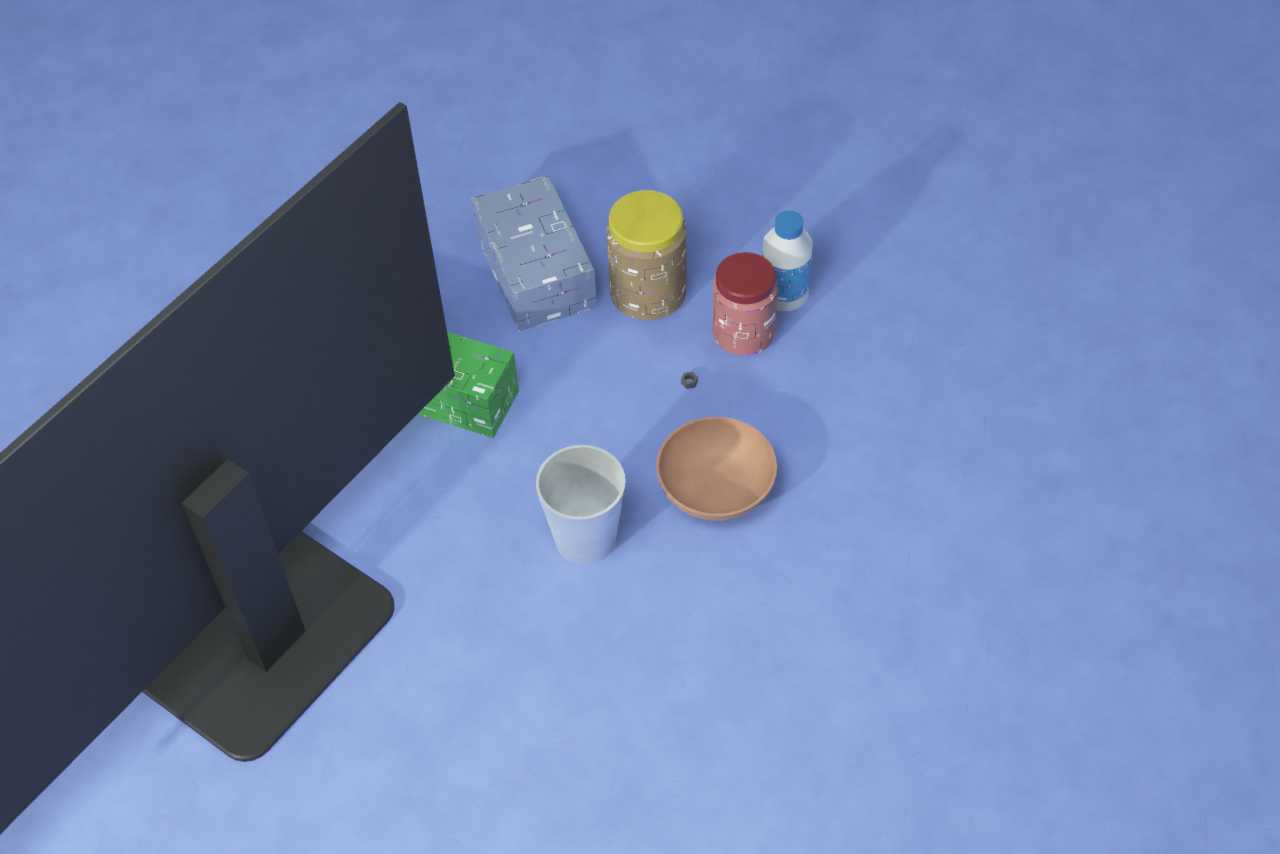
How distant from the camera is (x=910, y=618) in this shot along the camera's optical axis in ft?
5.652

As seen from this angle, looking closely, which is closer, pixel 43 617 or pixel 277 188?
pixel 43 617

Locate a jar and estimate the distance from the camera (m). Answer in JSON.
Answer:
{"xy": [744, 303], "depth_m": 1.842}

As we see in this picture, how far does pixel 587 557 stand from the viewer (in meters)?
1.753

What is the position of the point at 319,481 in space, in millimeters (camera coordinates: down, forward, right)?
(51, 1657, -298)

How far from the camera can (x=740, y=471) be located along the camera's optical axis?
182.3cm

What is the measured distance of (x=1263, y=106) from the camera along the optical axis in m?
2.115

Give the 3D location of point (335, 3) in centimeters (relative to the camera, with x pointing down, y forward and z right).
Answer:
(-53.7, 226.2, -38.6)

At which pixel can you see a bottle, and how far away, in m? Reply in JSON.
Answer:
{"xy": [789, 259], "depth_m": 1.883}

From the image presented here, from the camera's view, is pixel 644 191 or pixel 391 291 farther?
pixel 644 191

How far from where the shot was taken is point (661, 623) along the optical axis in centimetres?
172.6

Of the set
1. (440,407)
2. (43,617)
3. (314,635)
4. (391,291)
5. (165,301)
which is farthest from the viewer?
(165,301)

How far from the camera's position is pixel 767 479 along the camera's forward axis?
70.73 inches

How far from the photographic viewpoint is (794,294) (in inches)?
75.96

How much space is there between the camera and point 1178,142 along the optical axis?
208.4 cm

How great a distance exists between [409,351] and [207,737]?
40.5 centimetres

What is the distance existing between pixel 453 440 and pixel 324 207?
0.456 metres

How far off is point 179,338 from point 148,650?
1.072 feet

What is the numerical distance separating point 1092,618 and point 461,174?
2.893 ft
